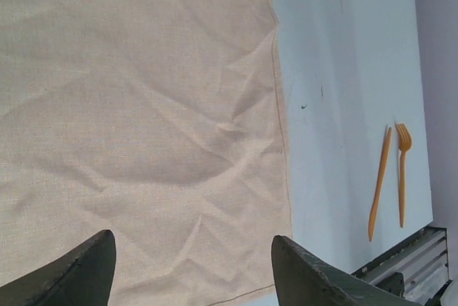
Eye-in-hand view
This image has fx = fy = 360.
| fingertips → the cloth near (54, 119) | 18.7 centimeters |
